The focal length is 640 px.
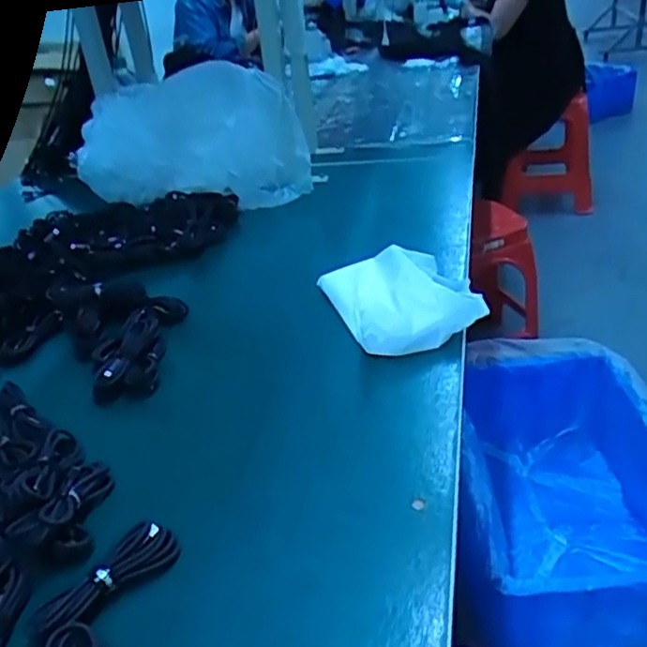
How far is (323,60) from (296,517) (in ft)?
5.461

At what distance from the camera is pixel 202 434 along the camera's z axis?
638 millimetres

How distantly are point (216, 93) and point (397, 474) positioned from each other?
64.8cm

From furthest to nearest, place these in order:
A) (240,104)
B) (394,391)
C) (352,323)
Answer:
(240,104) → (352,323) → (394,391)

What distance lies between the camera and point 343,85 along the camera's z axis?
1.823 metres

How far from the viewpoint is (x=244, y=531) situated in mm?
520

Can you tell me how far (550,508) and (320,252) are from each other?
2.781ft

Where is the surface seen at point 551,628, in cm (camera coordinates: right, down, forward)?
(36.2, 48.4, 101.9)

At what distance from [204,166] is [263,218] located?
0.121m

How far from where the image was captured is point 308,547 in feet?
1.618

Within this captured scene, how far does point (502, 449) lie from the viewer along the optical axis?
160.2 centimetres

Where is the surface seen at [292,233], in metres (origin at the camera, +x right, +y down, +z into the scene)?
(-0.052, -0.147, 1.058)

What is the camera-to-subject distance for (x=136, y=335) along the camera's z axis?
28.08 inches

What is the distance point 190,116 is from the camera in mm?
966

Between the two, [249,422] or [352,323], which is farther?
[352,323]

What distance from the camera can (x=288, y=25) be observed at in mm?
1049

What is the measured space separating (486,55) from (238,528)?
1414 millimetres

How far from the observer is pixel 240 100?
0.937 meters

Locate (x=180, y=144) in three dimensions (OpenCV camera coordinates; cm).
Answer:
(-22.2, -27.7, 99.6)

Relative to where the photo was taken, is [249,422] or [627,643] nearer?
[249,422]

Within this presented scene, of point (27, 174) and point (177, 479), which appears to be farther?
point (27, 174)

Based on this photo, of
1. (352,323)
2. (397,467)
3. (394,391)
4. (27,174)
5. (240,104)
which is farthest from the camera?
(27,174)

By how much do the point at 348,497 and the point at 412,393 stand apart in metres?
0.142
